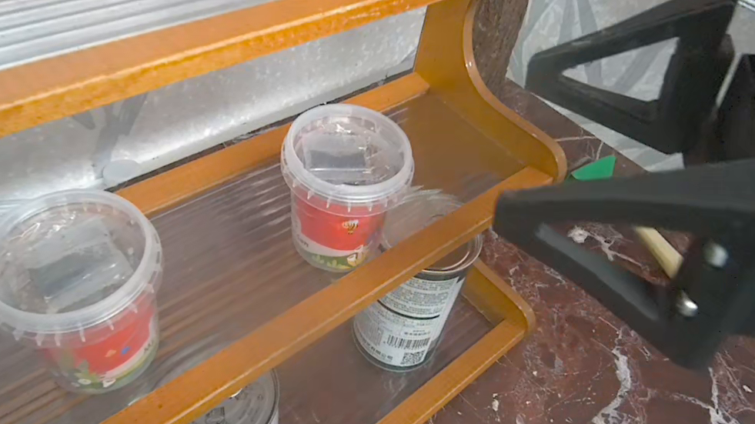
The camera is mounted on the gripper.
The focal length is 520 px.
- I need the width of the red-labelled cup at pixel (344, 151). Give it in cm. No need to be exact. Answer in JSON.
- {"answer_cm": 6}
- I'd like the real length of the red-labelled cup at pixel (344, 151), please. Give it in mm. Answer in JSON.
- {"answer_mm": 83}
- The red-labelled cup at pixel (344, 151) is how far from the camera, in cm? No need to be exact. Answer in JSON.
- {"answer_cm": 28}
